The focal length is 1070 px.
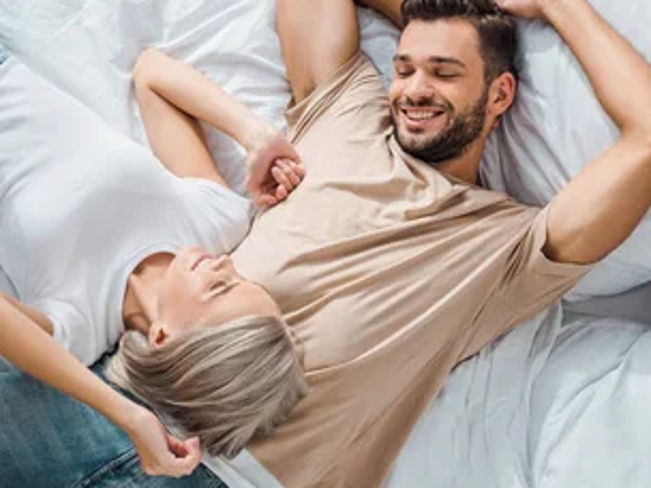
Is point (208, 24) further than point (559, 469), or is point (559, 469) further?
point (208, 24)

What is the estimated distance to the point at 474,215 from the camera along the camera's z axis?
1.78m

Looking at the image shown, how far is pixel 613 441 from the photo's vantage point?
1.61 m

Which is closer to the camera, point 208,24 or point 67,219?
point 67,219

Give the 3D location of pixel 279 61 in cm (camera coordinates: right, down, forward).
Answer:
(-9, -34, 198)

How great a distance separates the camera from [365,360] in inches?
63.6

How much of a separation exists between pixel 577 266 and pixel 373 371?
0.36 meters

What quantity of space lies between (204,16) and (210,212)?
444 mm

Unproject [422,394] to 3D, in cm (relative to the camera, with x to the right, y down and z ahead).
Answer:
(15, 24, 169)

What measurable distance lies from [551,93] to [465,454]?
612 mm

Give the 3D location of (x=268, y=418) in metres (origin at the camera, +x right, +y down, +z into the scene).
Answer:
(-0.08, 0.25, 1.54)

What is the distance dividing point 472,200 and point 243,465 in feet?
1.89

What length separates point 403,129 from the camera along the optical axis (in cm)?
179

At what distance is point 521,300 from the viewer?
1.73m

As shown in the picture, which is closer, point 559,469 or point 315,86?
point 559,469

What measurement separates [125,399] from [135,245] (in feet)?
0.97

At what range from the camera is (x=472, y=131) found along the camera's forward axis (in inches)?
70.4

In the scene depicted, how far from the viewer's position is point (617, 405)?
5.41 ft

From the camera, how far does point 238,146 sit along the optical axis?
1.92m

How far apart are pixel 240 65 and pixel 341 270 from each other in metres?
0.50

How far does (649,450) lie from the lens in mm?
1593
